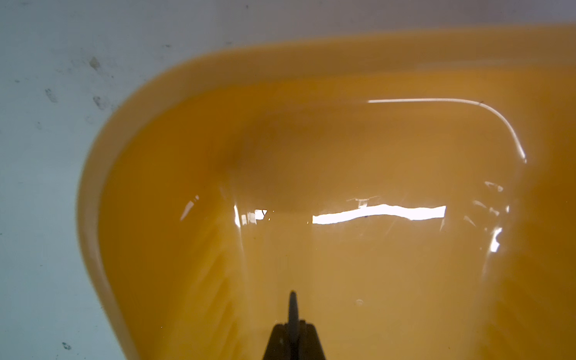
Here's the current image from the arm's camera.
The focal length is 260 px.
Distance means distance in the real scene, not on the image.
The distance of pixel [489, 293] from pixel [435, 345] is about 46 mm.
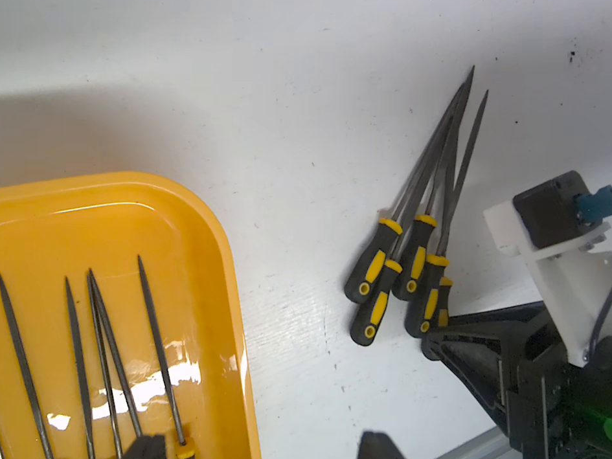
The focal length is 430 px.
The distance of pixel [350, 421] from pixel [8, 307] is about 248 mm.
